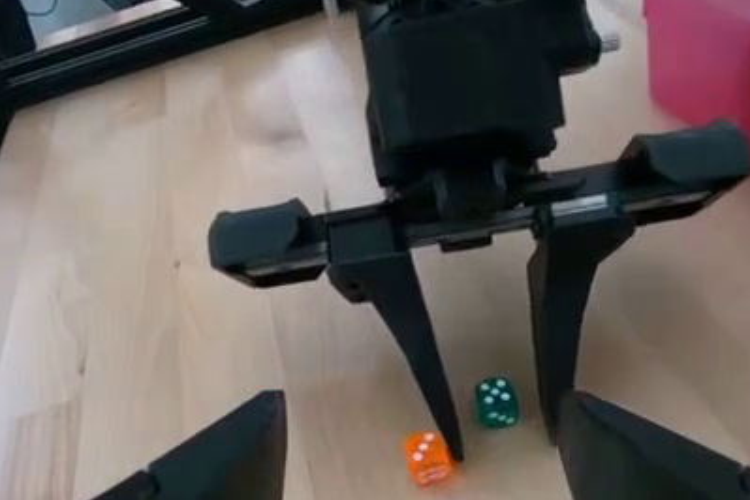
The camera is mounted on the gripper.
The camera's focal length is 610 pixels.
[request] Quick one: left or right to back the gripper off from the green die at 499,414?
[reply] left
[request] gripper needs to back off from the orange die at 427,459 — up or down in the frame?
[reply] up
